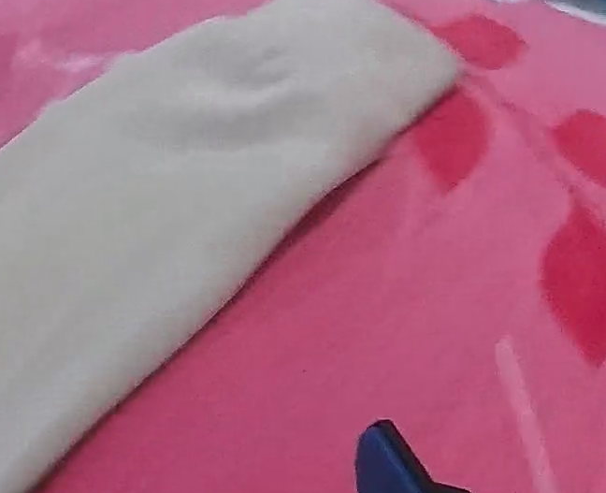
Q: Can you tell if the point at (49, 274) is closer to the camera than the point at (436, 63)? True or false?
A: True.
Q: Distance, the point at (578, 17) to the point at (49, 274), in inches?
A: Approximately 12.8 in.
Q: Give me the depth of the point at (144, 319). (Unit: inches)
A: It's about 8.0 in away.
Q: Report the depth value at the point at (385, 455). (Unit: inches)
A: 4.0 in, roughly.
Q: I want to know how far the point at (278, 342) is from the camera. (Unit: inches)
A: Approximately 7.7 in.
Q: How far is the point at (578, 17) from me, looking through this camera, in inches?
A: Its depth is about 11.9 in.
